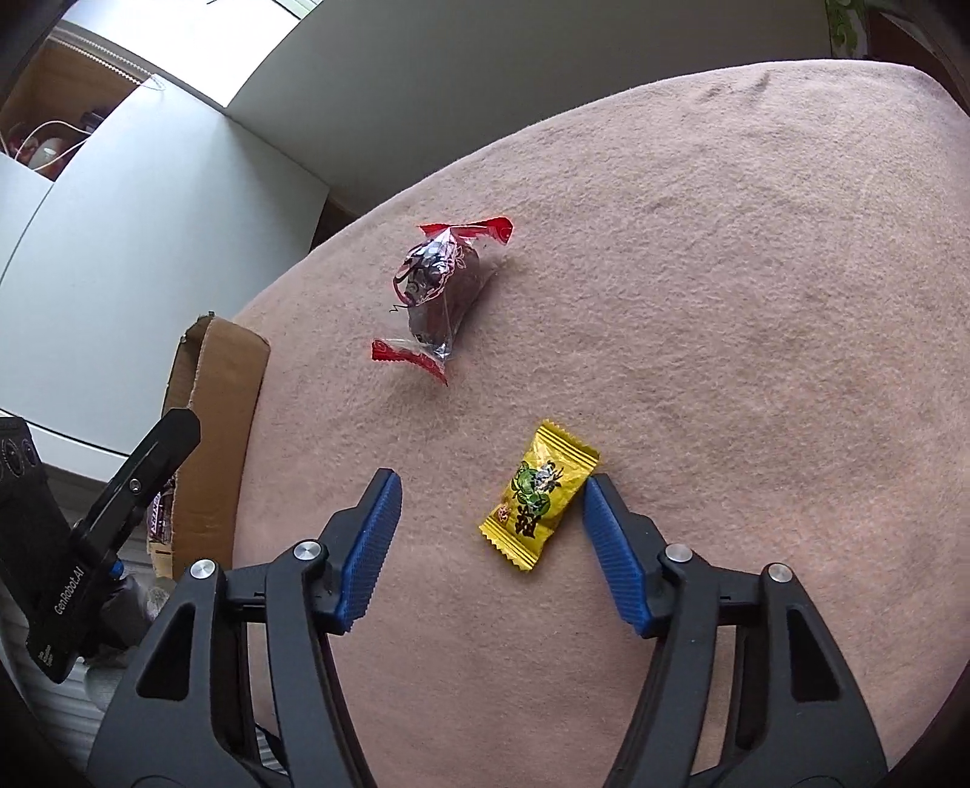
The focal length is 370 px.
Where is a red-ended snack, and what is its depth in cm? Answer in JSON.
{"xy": [442, 274], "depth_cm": 14.9}
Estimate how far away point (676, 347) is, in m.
0.117
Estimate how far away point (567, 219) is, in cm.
15.6
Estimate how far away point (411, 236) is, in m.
0.215
